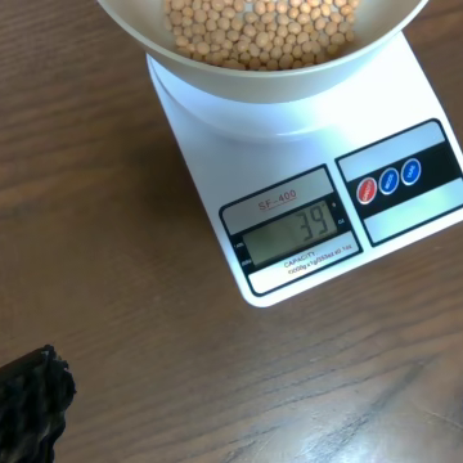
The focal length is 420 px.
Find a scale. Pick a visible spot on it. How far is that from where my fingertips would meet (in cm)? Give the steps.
Where the fingertips would meet: at (268, 379), depth ~ 9.5 cm
Scale: at (206, 122), depth ~ 23.6 cm
Forward = object depth - fingertip depth = 23.6 - 9.5 = 14.1 cm
Right of the fingertips ~ -3.6 cm
Down from the fingertips ~ -9.5 cm
Straight-line distance = sqrt(forward**2 + right**2 + down**2) = sqrt(14.1**2 + (-3.6)**2 + (-9.5)**2) = 17.4 cm
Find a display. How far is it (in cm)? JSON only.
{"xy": [293, 232], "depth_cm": 24.0}
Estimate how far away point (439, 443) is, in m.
0.242
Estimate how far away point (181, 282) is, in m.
0.253
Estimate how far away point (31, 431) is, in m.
0.082
